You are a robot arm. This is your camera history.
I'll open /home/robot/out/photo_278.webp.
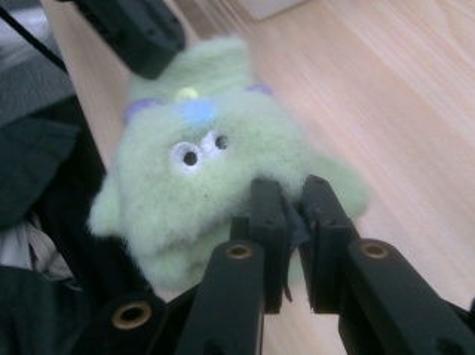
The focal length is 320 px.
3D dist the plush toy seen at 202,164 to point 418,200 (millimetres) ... 128
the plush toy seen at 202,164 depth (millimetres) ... 96
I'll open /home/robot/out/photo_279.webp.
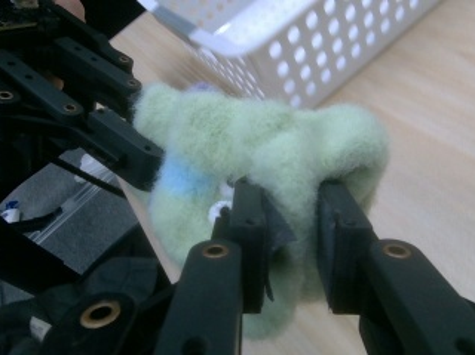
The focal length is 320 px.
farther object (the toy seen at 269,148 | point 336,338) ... point 336,338
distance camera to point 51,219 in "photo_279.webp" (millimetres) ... 1386
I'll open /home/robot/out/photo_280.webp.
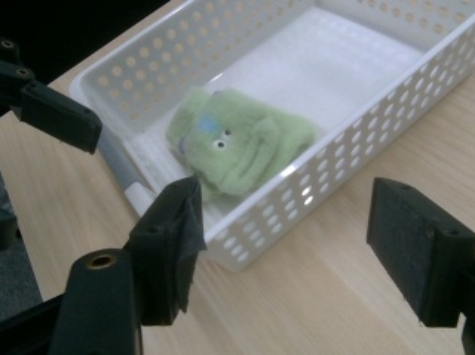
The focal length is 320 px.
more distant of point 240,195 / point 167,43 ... point 167,43
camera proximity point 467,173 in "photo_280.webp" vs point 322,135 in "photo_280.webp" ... point 467,173 in "photo_280.webp"
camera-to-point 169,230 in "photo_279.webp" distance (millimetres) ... 98
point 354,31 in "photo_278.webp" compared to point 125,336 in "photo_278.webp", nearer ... point 125,336 in "photo_278.webp"
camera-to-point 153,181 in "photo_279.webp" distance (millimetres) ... 145
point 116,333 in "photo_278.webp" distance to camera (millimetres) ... 53
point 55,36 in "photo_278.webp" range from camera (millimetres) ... 263
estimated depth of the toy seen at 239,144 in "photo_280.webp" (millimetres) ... 242
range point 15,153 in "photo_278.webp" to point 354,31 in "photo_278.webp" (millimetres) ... 312
